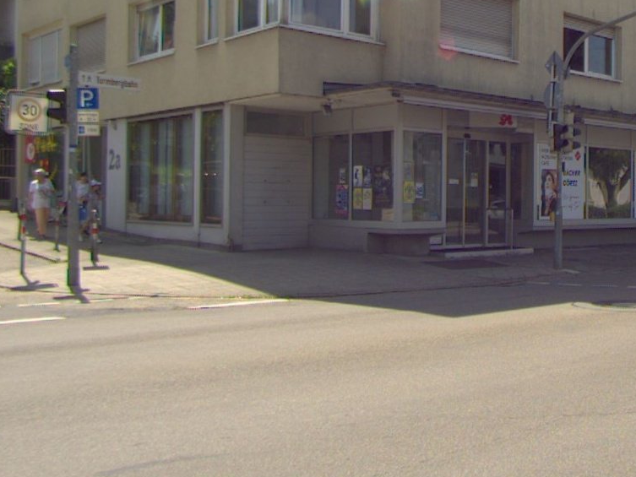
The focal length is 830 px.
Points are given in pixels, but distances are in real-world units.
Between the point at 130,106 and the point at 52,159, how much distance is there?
1047 cm

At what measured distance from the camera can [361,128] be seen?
65.9ft

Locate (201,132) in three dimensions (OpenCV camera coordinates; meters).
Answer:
(-2.46, -2.25, 18.95)

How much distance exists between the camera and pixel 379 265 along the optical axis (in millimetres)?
15404

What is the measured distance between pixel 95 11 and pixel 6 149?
11.6 m

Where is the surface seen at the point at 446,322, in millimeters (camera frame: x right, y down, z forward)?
(1363, 865, 8759)

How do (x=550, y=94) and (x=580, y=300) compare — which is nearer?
(x=580, y=300)

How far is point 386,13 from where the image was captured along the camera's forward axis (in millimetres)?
17124

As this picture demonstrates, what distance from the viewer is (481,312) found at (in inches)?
374

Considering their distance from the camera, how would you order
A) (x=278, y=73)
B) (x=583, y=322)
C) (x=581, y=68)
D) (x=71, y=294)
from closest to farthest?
1. (x=583, y=322)
2. (x=71, y=294)
3. (x=278, y=73)
4. (x=581, y=68)

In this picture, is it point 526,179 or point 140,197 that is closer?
point 526,179

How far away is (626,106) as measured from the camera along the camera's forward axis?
71.1ft

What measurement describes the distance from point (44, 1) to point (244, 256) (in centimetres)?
1383

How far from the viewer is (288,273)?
47.1 feet

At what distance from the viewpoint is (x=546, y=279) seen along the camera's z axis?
537 inches

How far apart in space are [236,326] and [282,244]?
30.6 feet

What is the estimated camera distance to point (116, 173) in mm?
22408

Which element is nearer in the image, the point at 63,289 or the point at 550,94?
the point at 63,289

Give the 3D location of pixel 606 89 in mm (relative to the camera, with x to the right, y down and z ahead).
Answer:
(7652, -3787, 21084)

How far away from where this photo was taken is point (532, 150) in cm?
1909

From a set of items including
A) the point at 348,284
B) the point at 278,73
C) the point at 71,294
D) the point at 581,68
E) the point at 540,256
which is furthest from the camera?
the point at 581,68

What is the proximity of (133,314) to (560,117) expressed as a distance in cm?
1004

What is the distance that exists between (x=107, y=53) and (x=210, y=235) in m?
6.66
